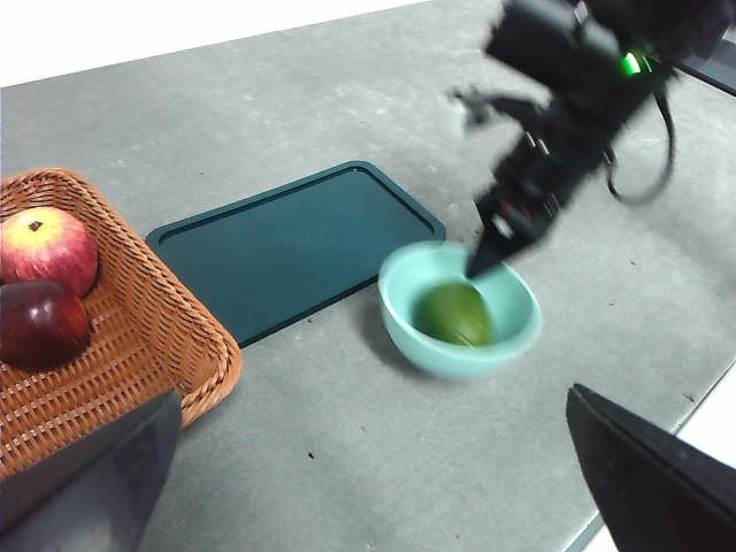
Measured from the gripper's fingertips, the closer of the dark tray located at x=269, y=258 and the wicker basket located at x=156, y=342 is the wicker basket.
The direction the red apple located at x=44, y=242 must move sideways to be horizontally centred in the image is right.
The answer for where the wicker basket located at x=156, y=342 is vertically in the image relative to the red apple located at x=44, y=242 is down.
